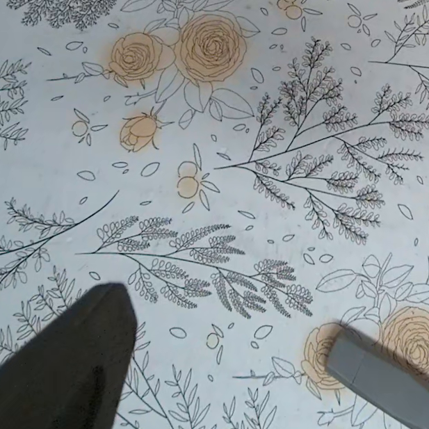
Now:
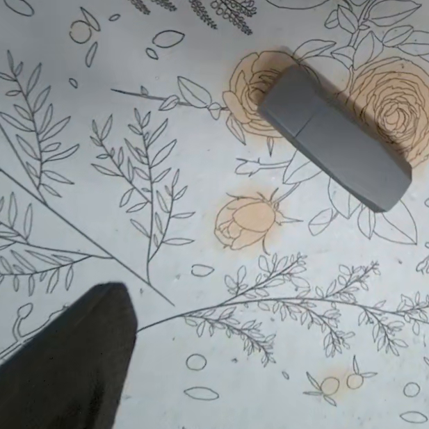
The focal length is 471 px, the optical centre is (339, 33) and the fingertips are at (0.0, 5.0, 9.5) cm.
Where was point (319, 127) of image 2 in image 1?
[366, 373]
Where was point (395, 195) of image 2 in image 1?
out of view
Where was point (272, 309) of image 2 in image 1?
out of view
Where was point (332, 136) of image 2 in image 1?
[377, 378]
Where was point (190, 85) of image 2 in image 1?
[280, 361]
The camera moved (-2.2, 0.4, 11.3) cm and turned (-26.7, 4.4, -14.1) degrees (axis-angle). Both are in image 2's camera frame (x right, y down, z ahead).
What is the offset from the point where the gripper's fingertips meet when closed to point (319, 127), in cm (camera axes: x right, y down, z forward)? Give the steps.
Same point in image 1: (366, 373)
Lens distortion: small, but non-square pixels can throw off triangulation
Depth by eye ≈ 14.1 cm
Right of the camera ≈ -0.6 cm
Down from the camera ≈ 2.6 cm
From the fingertips = (right, down, depth) - fingertips = (-0.6, 2.6, 14.1) - (0.0, 5.0, 9.5) = (-0.6, -2.4, 4.6) cm
If I closed now, would that point be between the fingertips? no
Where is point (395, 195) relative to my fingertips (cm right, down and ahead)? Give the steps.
Same point in image 1: out of view, so can't triangulate
Depth by eye ≈ 14.9 cm
Right of the camera ≈ 1.8 cm
Down from the camera ≈ 4.8 cm
From the fingertips = (right, down, depth) - fingertips = (1.8, 4.8, 14.9) - (0.0, 5.0, 9.5) = (1.8, -0.2, 5.4) cm
If I closed now, would that point be between the fingertips? no
